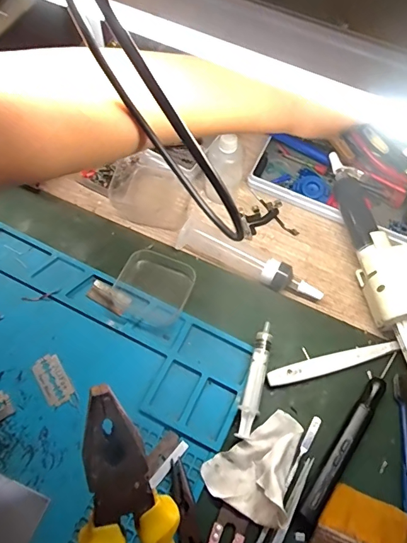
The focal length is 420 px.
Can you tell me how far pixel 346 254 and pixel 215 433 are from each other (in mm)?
210

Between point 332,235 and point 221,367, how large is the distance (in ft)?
0.58

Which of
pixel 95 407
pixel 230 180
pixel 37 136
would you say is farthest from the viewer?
pixel 230 180

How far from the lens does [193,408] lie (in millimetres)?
334

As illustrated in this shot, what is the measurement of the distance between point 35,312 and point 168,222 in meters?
0.15

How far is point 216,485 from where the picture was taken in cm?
31.1

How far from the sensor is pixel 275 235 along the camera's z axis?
41.5 cm

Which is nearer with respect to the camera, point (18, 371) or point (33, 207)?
point (18, 371)

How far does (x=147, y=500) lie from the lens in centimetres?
21.7

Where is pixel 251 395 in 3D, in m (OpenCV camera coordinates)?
(0.037, 0.098, 0.331)

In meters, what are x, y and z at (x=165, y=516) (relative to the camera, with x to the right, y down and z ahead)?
(-0.020, 0.127, 0.218)

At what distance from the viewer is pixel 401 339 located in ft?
1.13

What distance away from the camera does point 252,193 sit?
0.43m

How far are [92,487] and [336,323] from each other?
248 mm

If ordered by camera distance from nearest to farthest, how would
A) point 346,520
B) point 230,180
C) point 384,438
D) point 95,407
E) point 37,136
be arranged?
point 95,407 → point 37,136 → point 346,520 → point 384,438 → point 230,180

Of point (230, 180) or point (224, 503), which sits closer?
point (224, 503)

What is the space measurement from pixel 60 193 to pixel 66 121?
20.9cm

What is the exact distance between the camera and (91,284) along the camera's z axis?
376 millimetres

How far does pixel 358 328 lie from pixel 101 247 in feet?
0.81

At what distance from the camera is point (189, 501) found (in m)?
0.30

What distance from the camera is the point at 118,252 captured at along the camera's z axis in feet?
1.31

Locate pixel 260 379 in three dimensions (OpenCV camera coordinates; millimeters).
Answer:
(46, 86, 337)

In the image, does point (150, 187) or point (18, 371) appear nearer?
point (18, 371)
